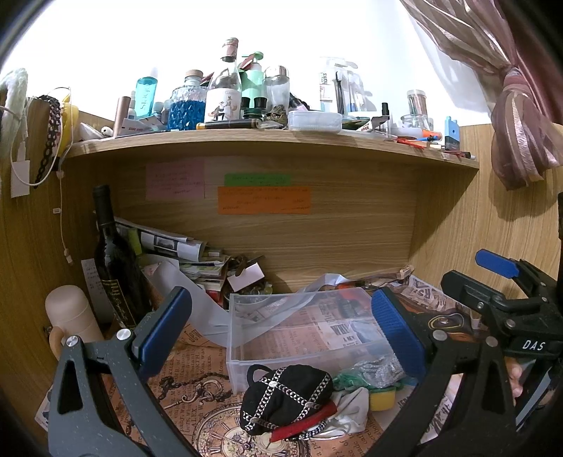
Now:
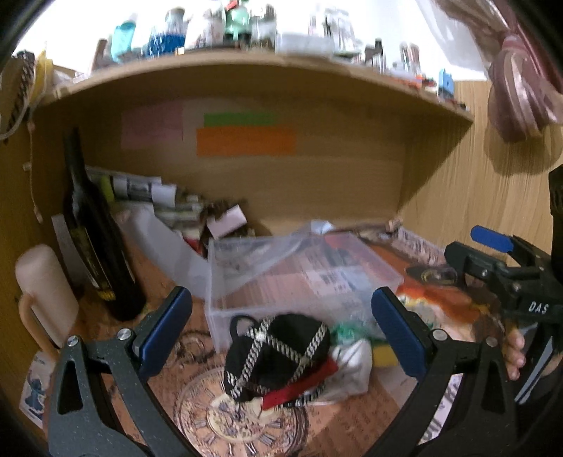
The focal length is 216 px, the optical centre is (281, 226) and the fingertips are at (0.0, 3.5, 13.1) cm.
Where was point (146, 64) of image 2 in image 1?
[170, 136]
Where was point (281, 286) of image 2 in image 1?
[294, 338]
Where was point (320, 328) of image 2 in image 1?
[324, 378]
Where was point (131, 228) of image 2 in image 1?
[158, 279]
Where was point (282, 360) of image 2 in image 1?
[290, 402]
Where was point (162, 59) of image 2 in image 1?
[185, 132]
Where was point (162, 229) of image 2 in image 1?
[185, 282]
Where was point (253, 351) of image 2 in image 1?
[266, 395]
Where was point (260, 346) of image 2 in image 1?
[272, 391]
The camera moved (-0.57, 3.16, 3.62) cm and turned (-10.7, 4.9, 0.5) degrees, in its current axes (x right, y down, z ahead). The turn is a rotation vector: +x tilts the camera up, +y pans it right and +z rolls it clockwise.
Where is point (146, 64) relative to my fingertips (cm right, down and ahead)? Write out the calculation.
Match in image 1: (170, 136)
Lens distortion: too large to triangulate
Depth by eye ~ 15.1 cm
Right of the camera ~ -14.9 cm
Down from the camera ~ -18.0 cm
From the fingertips = (right, down, depth) - fingertips = (-14.9, -18.0, 15.1) - (0.0, 3.5, 13.1) = (-14.9, -21.5, 2.0) cm
Between the fingers? no
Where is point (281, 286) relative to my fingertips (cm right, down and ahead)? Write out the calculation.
Match in image 1: (294, 338)
Lens distortion: too large to triangulate
Depth by eye ~ 36.2 cm
Right of the camera ~ 0.0 cm
Down from the camera ~ 10.3 cm
From the fingertips = (right, down, depth) - fingertips = (0.0, 10.3, 36.2) - (0.0, 3.5, 13.1) = (0.0, 6.8, 23.1) cm
Between the fingers? no
